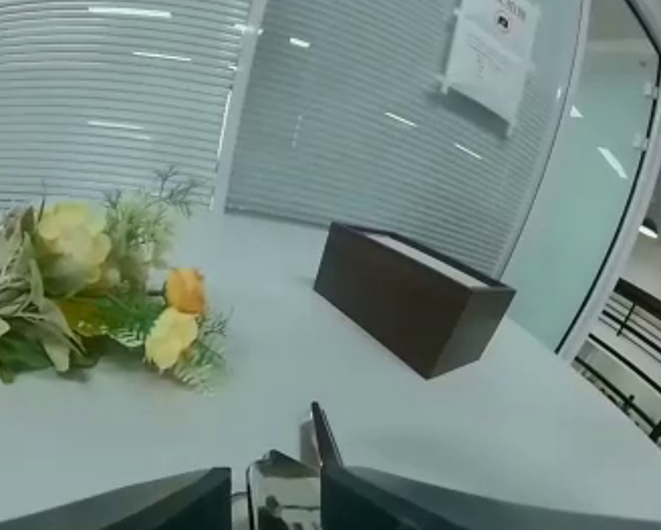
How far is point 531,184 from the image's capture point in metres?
1.10

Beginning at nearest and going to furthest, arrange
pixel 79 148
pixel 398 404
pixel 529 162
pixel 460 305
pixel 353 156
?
pixel 398 404 → pixel 460 305 → pixel 79 148 → pixel 353 156 → pixel 529 162

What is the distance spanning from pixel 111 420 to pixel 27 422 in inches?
2.06

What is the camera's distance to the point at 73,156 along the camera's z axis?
0.58m

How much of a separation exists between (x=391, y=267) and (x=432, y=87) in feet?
2.56

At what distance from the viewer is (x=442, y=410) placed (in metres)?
0.24

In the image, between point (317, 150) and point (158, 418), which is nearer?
point (158, 418)

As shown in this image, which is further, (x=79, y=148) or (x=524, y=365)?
(x=79, y=148)

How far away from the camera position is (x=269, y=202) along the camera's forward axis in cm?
81.2

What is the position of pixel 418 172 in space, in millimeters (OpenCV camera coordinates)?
(266, -282, 929)

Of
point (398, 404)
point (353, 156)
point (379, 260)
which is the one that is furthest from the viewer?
point (353, 156)

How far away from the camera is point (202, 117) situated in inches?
26.63

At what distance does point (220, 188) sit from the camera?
28.92 inches

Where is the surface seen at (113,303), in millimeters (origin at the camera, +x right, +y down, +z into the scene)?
(-136, 20, 161)

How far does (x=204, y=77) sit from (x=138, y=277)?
0.67 metres

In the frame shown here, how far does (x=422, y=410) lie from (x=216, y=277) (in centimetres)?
28.2

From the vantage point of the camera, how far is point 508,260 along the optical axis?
1170 millimetres

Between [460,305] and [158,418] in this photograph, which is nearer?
[158,418]

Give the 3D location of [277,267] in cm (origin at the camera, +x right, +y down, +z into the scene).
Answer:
(-8.1, 0.2, 46.3)

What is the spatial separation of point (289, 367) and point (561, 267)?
1.69m

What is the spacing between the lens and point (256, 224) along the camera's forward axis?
28.29 inches

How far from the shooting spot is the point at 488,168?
101.1 centimetres

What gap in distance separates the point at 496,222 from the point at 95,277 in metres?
1.23
